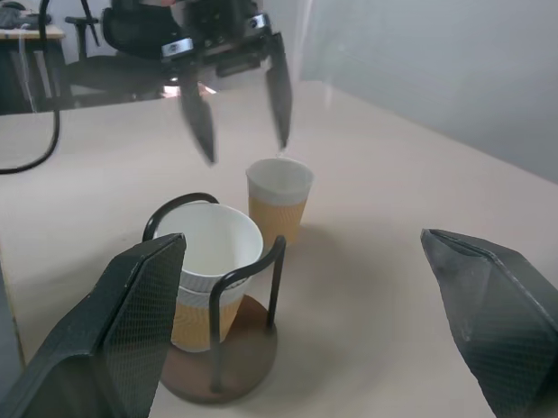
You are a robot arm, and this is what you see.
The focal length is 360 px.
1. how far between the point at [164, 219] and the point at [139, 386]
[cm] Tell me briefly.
The distance from the point at [164, 219] to the point at [139, 386] is 18.5 cm.
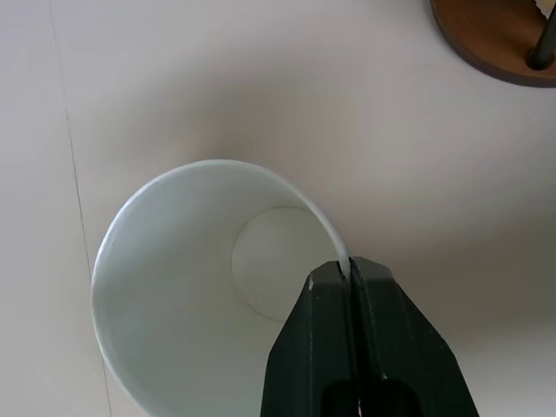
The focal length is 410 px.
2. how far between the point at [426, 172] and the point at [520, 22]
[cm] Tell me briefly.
The distance from the point at [426, 172] to the point at [520, 22] is 7.6 cm.
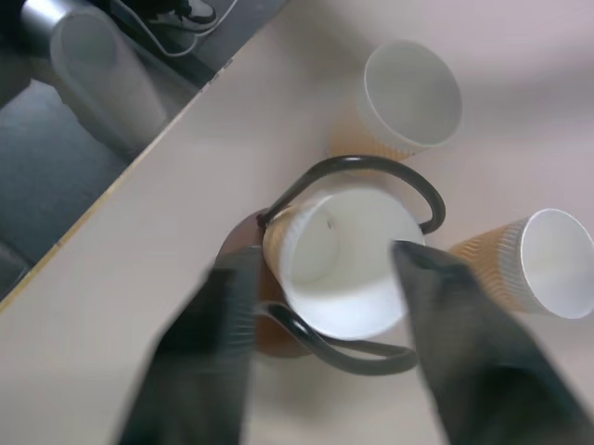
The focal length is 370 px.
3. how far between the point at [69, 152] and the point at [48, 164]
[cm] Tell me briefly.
The distance from the point at [69, 152] to the point at [48, 164] is 5.4 cm.
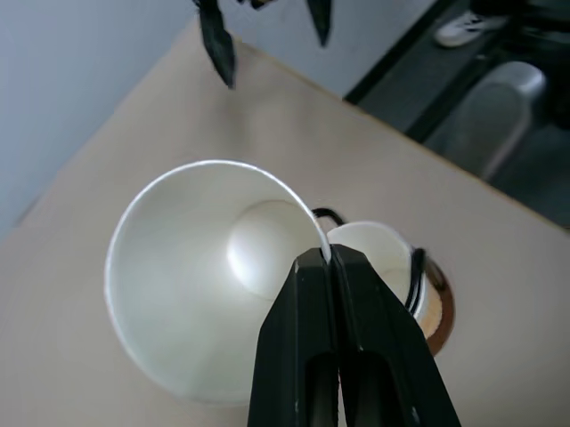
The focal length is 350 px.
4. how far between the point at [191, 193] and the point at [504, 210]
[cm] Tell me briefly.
The distance from the point at [191, 193] to the point at [504, 210] is 26.3 cm.
